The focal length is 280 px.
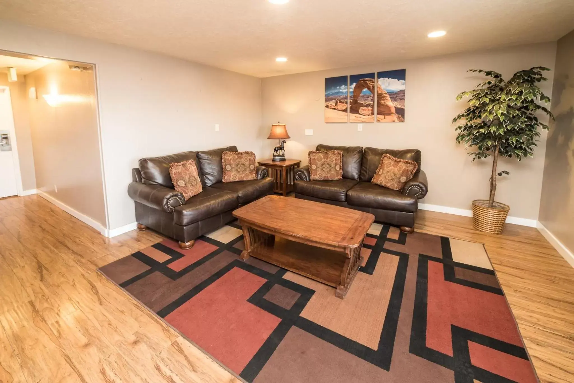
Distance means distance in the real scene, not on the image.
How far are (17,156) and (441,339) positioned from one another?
701cm

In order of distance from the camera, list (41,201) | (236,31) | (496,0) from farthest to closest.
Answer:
1. (41,201)
2. (236,31)
3. (496,0)

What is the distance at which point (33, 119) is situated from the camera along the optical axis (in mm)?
4879

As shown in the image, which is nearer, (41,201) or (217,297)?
(217,297)

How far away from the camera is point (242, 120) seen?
5.23 m

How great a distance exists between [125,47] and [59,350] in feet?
10.3

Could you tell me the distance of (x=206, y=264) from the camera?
2711 millimetres

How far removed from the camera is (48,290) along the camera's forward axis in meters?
2.30

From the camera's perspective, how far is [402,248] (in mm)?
3031

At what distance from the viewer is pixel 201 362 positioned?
1632 millimetres

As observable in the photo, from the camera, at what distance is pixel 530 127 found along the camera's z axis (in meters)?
3.13

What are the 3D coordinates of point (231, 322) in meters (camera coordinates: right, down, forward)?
(-0.38, 0.91, 1.94)

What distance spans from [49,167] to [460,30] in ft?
20.1

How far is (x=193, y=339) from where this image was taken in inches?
70.7

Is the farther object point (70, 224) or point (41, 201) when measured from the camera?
point (41, 201)

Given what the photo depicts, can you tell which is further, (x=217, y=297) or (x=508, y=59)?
(x=508, y=59)

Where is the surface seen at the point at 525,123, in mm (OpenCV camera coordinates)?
(2655, -763, 3102)

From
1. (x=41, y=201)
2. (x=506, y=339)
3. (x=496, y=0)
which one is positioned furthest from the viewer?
(x=41, y=201)

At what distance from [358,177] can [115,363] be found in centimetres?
371

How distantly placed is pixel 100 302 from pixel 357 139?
4082mm

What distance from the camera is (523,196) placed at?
365 centimetres

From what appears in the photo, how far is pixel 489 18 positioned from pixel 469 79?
1.43m

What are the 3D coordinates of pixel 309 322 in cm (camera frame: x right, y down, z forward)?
(16, 91, 194)
